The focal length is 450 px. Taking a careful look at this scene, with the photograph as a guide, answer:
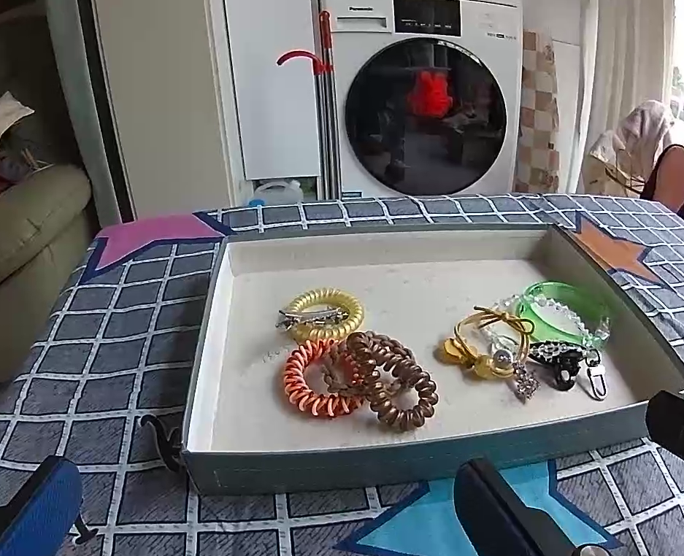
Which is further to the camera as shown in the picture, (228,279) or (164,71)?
(164,71)

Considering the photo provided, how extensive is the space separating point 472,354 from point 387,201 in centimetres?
25.9

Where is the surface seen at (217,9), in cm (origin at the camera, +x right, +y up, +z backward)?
(-28.3, 70.1, -97.9)

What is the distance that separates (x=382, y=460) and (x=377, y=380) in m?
0.055

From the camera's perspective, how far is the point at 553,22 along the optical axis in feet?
4.121

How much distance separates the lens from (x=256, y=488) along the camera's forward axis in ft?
0.616

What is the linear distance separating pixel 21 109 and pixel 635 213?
1.240 m

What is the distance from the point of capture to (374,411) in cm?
22.4

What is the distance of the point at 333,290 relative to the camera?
32.1 centimetres

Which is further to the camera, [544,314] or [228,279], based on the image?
[228,279]

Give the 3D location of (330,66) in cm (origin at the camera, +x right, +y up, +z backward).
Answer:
(-1.1, 50.9, -99.9)

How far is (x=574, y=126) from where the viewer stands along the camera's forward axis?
1.432m

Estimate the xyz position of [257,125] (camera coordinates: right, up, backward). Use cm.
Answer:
(-23.7, 45.6, -127.0)

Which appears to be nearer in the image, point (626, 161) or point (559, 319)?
point (559, 319)

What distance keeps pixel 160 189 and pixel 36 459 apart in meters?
0.921

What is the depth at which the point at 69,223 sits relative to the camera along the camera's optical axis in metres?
0.870

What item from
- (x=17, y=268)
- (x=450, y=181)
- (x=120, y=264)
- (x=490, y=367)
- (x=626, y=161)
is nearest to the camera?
(x=490, y=367)

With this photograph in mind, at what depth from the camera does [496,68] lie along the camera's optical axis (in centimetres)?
119.2

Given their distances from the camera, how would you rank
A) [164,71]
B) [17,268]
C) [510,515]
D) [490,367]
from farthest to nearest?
1. [164,71]
2. [17,268]
3. [490,367]
4. [510,515]

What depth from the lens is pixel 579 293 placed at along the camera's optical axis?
0.318m

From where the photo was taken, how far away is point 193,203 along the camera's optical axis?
105.2 cm

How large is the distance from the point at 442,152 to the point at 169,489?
128.2 centimetres

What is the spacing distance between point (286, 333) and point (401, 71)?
3.624ft
